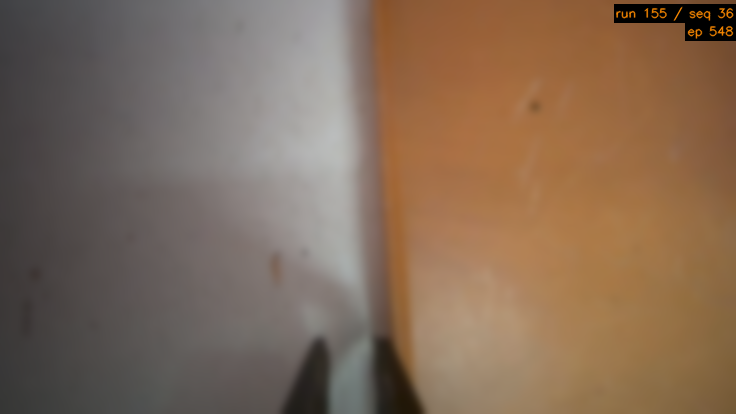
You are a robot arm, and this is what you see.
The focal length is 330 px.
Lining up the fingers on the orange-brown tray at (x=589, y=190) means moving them 0.088 meters to the right and 0.029 meters up.
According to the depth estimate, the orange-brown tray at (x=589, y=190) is 0.119 meters from the camera.
